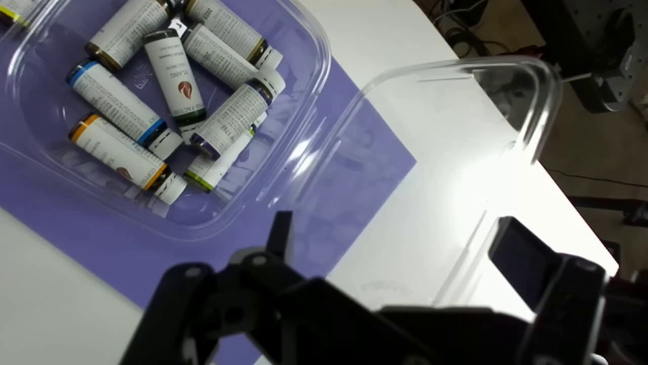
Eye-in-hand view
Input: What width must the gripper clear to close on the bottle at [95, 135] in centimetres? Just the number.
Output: 2.3
